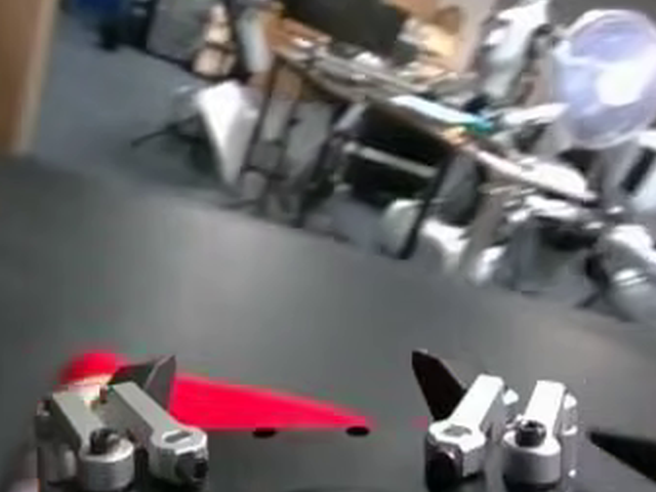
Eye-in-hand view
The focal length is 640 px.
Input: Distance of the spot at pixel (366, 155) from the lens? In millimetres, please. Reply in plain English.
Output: The camera is separated from the spot at pixel (366, 155) by 4212 millimetres.
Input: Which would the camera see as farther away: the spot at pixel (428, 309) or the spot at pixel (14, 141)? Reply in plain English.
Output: Of the spot at pixel (428, 309) and the spot at pixel (14, 141), the more distant from the viewpoint is the spot at pixel (14, 141).
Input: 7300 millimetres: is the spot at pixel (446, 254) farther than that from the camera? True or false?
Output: False
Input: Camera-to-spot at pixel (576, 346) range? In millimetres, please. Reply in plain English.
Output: From where the picture was taken, the spot at pixel (576, 346) is about 682 millimetres away.
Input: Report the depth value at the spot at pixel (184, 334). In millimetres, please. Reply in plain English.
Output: Measured from the camera, the spot at pixel (184, 334) is 420 millimetres away.
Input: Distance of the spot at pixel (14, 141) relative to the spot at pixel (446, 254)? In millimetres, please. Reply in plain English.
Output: The 3D distance between the spot at pixel (446, 254) and the spot at pixel (14, 141) comes to 2257 millimetres.
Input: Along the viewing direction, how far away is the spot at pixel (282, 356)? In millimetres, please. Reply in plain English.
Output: From the lens, the spot at pixel (282, 356) is about 446 millimetres away.
